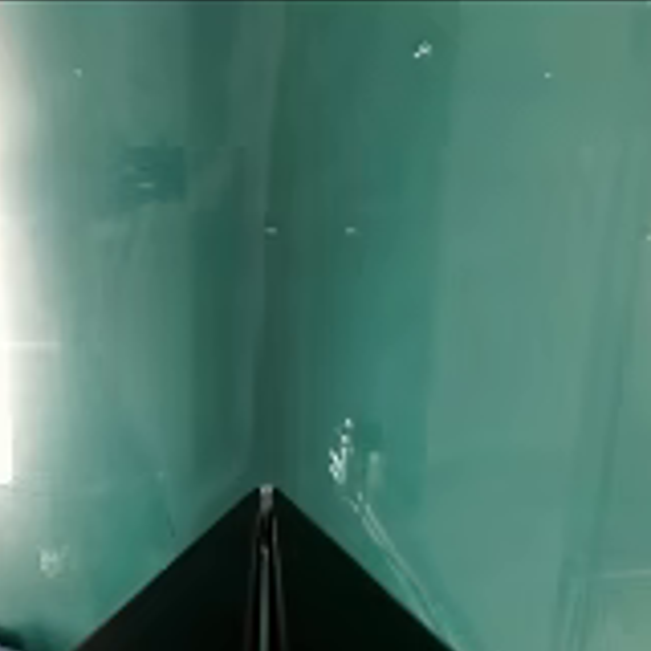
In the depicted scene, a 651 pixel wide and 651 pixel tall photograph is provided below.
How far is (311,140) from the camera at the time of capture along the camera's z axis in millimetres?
389

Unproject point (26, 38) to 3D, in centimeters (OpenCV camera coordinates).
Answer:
(-10.9, -10.5, 35.6)

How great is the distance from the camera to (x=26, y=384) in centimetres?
39.0

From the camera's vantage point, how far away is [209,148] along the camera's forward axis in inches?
14.98

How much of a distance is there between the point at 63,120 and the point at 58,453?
0.447 ft

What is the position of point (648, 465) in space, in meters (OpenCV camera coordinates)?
(0.151, 0.066, 0.464)

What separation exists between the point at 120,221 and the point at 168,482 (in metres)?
0.114

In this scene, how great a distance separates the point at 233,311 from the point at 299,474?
0.265 ft

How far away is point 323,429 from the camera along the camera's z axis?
42.4 cm

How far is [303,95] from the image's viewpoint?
1.258 feet

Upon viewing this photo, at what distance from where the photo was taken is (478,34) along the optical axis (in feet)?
1.287

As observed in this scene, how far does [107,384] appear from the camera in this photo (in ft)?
1.304

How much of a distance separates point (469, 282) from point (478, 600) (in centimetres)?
15.6

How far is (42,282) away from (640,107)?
0.254 metres

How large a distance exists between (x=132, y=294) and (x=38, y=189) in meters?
0.055

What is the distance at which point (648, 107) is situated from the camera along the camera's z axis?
1.363 feet

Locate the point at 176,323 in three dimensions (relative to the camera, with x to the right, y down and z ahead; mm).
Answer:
(-61, -1, 397)

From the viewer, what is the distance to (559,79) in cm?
40.4
